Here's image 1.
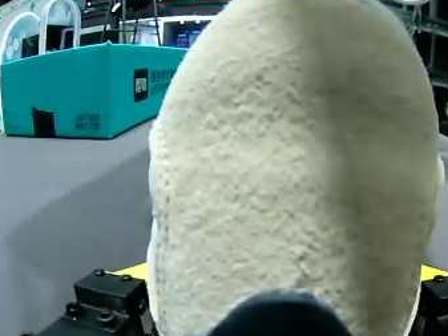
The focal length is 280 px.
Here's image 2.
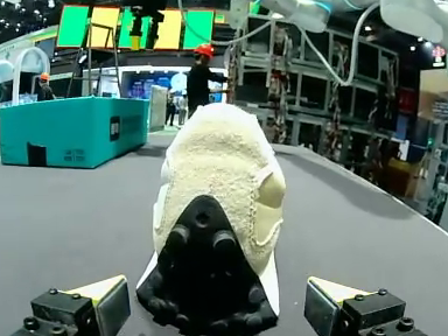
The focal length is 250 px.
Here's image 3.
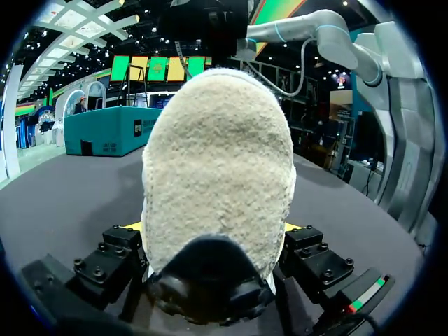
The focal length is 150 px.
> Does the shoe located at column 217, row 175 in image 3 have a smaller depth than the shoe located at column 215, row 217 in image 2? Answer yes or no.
yes
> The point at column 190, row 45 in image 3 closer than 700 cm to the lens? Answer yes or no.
yes
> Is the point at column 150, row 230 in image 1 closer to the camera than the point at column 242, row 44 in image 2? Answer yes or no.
yes
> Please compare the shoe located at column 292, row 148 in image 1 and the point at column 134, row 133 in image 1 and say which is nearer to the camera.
shoe located at column 292, row 148 in image 1
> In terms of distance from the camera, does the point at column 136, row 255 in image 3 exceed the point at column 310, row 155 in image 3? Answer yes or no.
no
